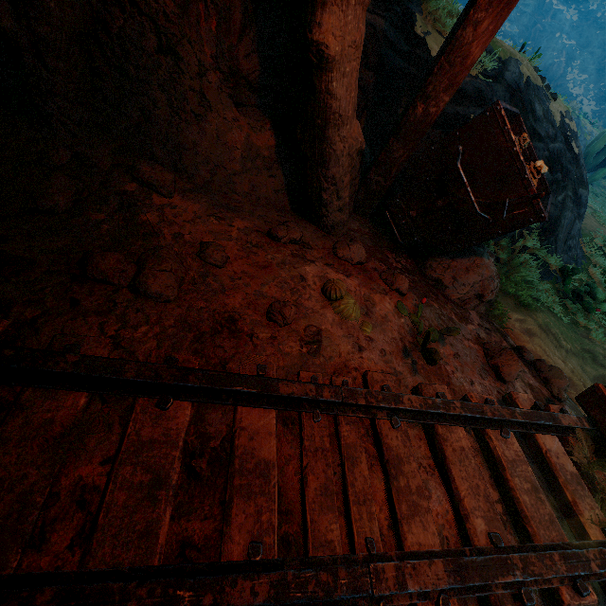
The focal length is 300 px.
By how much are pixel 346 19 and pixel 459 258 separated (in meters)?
2.23

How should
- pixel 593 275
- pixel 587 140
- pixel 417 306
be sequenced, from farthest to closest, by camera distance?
pixel 587 140 > pixel 593 275 > pixel 417 306

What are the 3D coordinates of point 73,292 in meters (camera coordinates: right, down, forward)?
(-1.16, -0.05, 1.53)

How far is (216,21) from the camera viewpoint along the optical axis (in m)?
1.93

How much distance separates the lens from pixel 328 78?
1.92 m

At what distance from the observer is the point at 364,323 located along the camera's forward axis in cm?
219

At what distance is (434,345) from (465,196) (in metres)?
1.36

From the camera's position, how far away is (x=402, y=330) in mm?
2367

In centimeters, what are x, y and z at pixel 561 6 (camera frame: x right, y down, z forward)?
(3015, -3456, 3528)

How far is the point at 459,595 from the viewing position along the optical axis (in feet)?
4.05

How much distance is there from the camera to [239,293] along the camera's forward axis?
1.92m

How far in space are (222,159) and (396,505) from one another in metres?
2.49

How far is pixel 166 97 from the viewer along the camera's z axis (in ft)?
7.02

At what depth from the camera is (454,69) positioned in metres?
2.26

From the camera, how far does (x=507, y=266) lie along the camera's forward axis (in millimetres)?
4477

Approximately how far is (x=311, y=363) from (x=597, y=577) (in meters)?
1.74

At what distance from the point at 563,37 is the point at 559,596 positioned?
53127 mm

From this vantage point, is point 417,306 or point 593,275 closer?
point 417,306

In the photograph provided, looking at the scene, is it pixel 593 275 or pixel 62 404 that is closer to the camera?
pixel 62 404

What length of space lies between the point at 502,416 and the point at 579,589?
2.59 ft

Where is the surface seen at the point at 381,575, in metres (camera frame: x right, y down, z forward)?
(0.29, 1.01, 1.12)

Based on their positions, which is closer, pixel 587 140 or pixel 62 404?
pixel 62 404

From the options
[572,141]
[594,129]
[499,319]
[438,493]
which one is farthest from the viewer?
[594,129]
